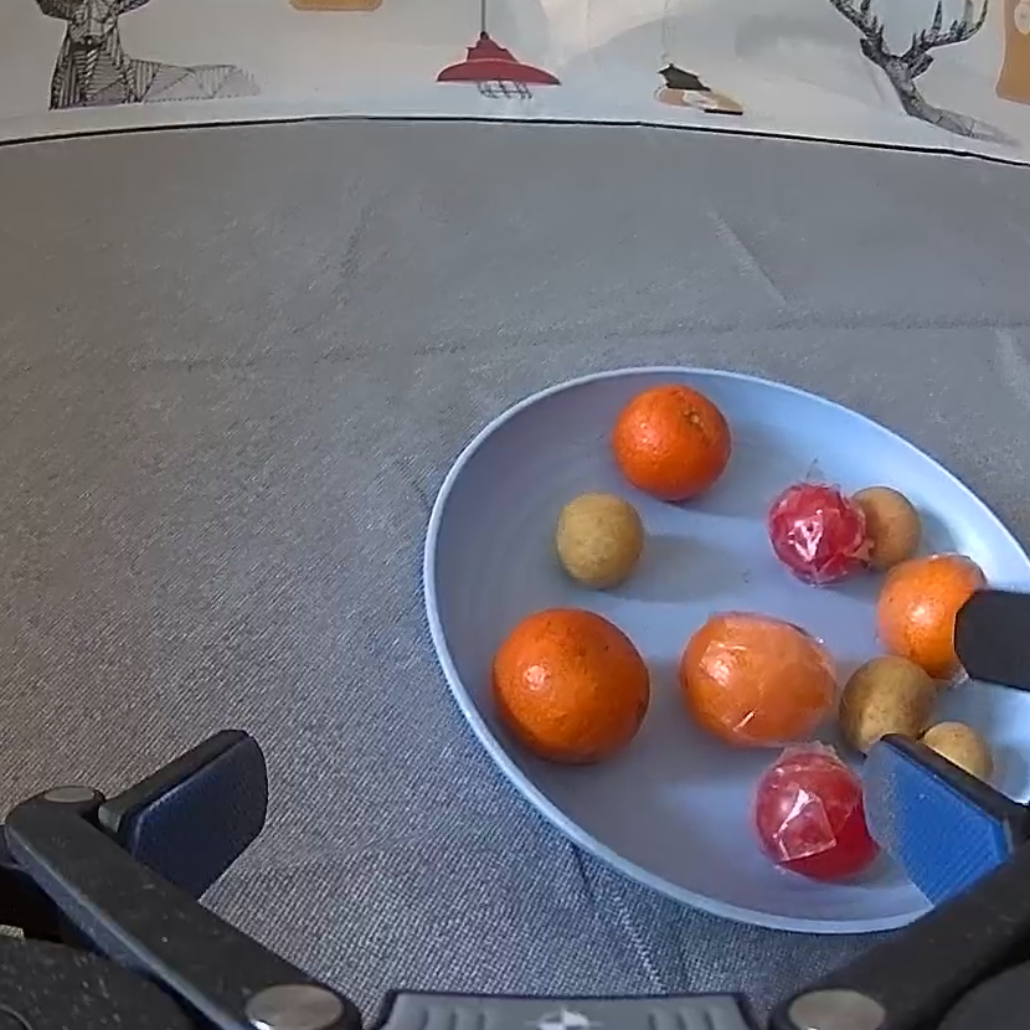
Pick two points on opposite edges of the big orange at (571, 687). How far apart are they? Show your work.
Actual size ≈ 3.8 cm
Opposite edges: (525, 618), (615, 752)
Apparent size = √((615 - 525)² + (752 - 618)²) = 161 px
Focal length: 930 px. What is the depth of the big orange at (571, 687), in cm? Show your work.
Distance = focal length · actual size / apparent size = 930 · 3.8 / 161 = 22.0 cm
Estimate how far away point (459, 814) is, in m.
0.213
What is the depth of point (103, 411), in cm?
28.2
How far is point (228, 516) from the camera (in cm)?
26.4
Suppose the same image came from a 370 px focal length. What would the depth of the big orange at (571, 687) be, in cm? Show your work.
Distance = focal length · actual size / apparent size = 370 · 3.8 / 161 = 8.7 cm
